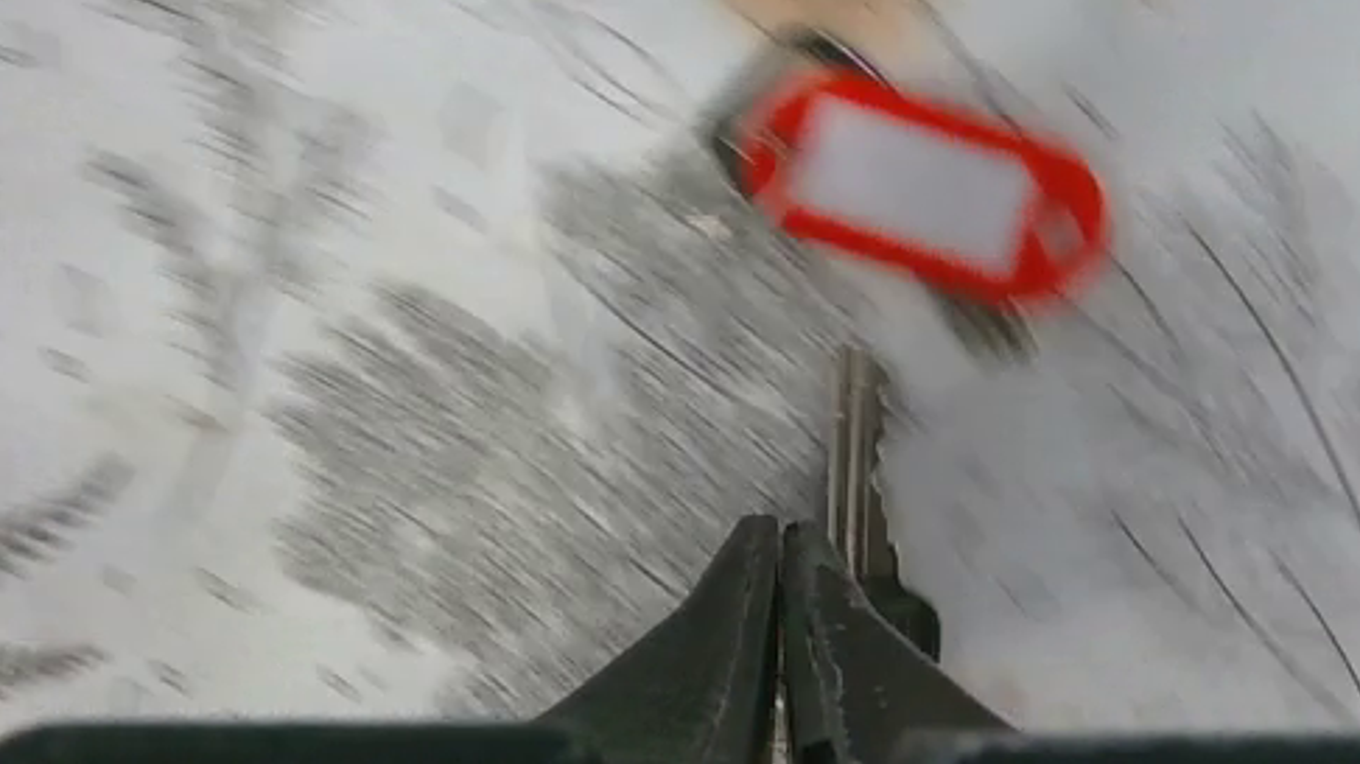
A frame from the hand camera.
* **grip width for the red tag at <891, 177>:** 2 centimeters
* **the red tag at <891, 177> len:** 5 centimeters
* **camera range to the red tag at <891, 177>:** 15 centimeters
